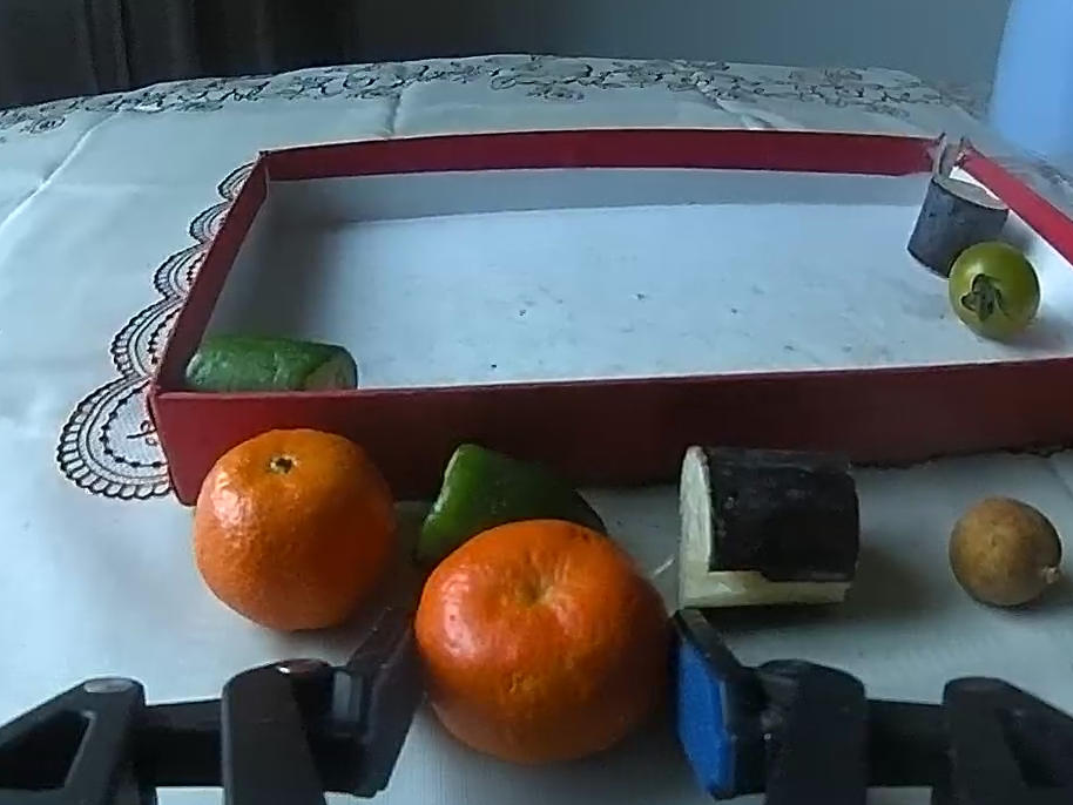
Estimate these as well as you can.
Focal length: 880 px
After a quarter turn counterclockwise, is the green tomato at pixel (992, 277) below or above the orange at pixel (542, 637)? above
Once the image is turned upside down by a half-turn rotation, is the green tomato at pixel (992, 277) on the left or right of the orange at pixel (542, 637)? left
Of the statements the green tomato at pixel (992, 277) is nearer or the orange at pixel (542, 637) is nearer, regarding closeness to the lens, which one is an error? the green tomato is nearer
